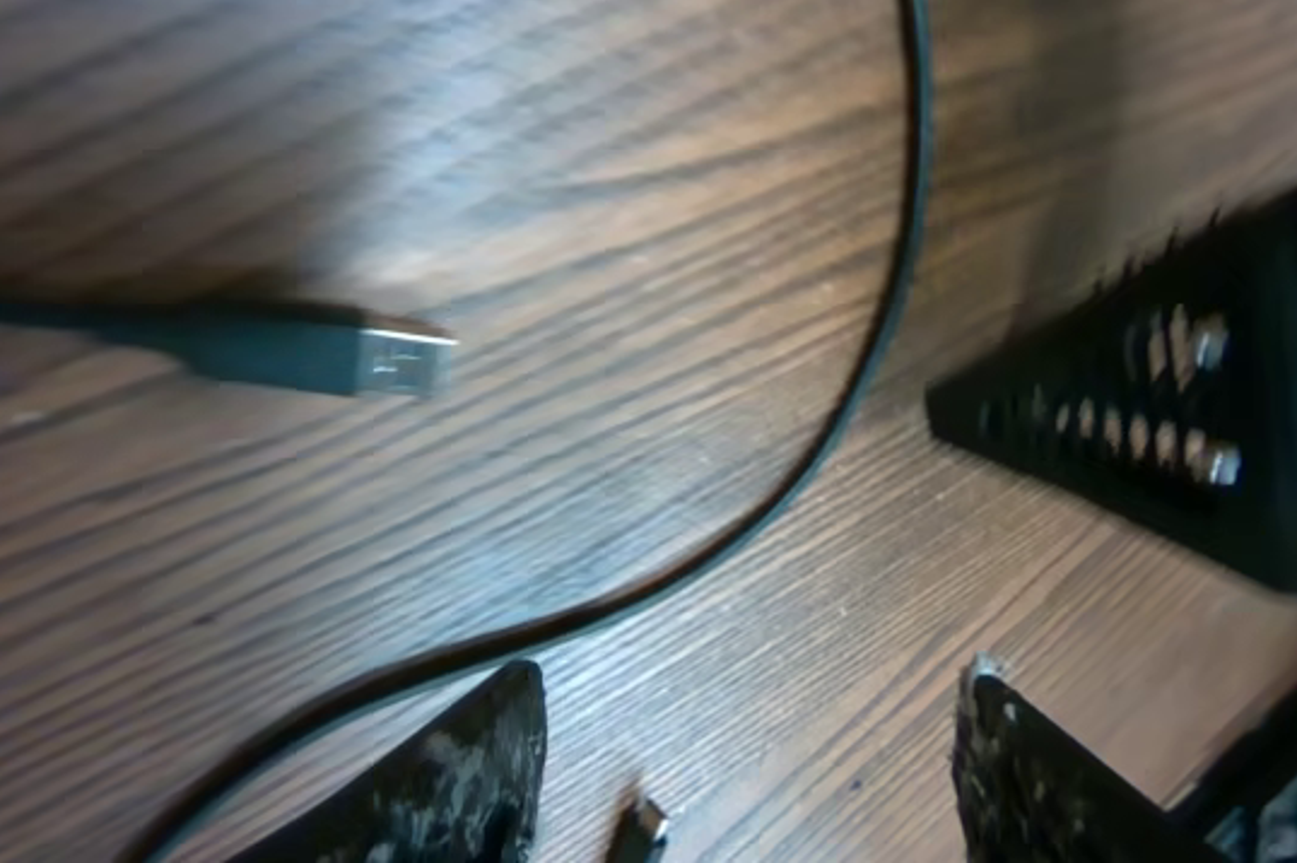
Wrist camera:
<question>How far should the jaws open to grab the plug seen at (353, 355)?</question>
<answer>roughly 1.4 centimeters</answer>
